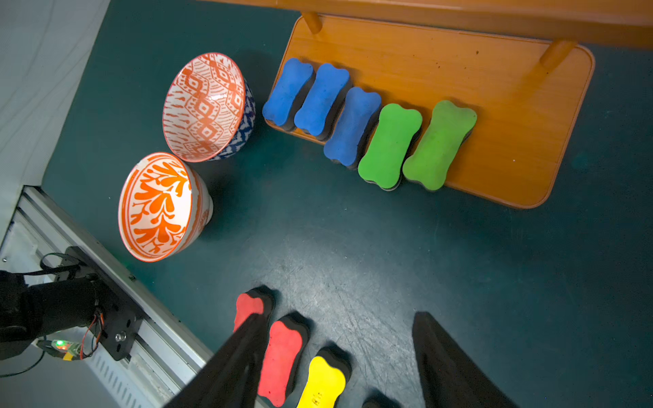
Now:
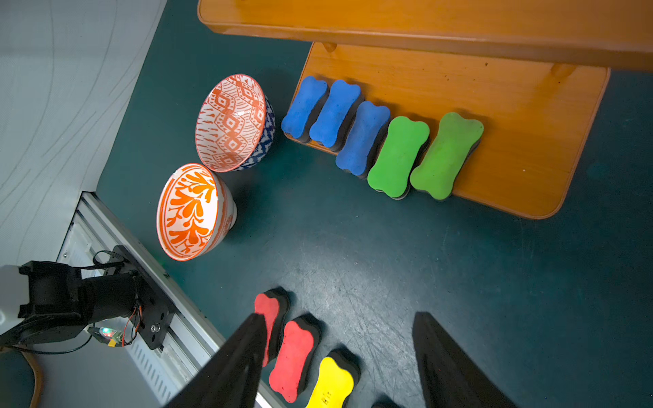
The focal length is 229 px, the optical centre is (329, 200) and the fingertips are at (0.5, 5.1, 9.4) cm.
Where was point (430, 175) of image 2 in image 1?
[423, 166]
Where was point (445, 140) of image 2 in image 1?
[439, 129]
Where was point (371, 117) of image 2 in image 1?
[361, 104]
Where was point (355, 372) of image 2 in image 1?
[346, 369]
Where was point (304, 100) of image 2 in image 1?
[287, 84]
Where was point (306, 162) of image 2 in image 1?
[290, 151]
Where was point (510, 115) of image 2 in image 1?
[500, 105]
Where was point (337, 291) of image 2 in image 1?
[325, 287]
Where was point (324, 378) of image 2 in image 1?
[314, 378]
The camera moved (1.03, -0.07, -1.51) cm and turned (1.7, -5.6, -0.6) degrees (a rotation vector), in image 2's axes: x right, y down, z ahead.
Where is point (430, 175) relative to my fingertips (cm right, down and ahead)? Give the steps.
Same point in image 1: (423, 166)
Lens distortion: small
Corrected for the turn = (423, 166) rotated by (-1.7, 5.6, 0.6) degrees = (450, 173)
Disparity in x = 450 - 430 = 20 px
Pixels from centre = 450 - 329 = 121 px
Depth = (focal length · move right - pixels from centre · move ahead) / disparity = (229 · 1.03 - 121 · (-1.51)) / 20 = (235.87 - (-182.71)) / 20 = 418.58 / 20 = 20.9 cm
Right of the camera ≈ 9.2 cm
Down from the camera ≈ -2.1 cm
Offset = (right, down, depth) - fingertips = (9.2, -2.1, 20.9) - (0.5, 5.1, 9.4) = (8.7, -7.2, 11.5) cm
Between the fingers? no
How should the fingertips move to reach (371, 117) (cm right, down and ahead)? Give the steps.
Same point in image 1: (361, 104)
Lens distortion: small
Corrected for the turn = (361, 104) rotated by (-1.7, 5.6, 0.6) degrees = (385, 111)
Disparity in x = 385 - 371 = 14 px
Pixels from centre = 385 - 329 = 56 px
Depth = (focal length · move right - pixels from centre · move ahead) / disparity = (229 · 1.03 - 56 · (-1.51)) / 14 = (235.87 - (-84.56)) / 14 = 320.43 / 14 = 22.9 cm
Right of the camera ≈ 4.2 cm
Down from the camera ≈ -7.8 cm
Offset = (right, down, depth) - fingertips = (4.2, -7.8, 22.9) - (0.5, 5.1, 9.4) = (3.7, -12.9, 13.5) cm
Between the fingers? no
